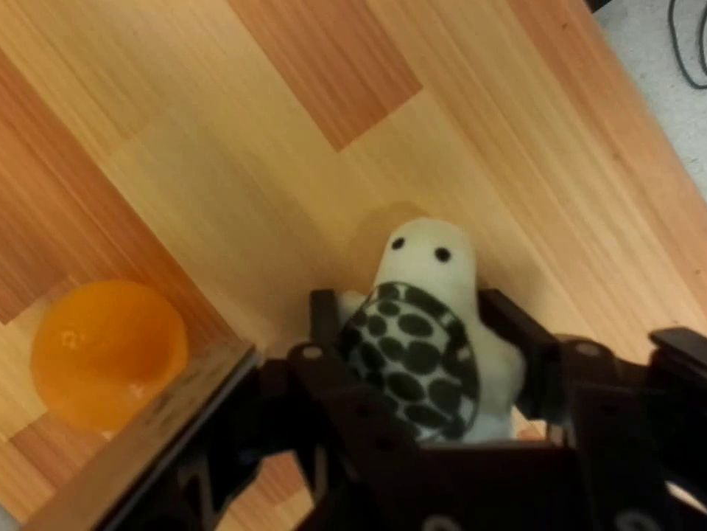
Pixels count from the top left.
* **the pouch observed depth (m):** Not found
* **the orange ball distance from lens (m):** 0.149
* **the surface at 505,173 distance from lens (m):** 0.177
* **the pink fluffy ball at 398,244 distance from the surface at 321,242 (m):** No pink fluffy ball in view
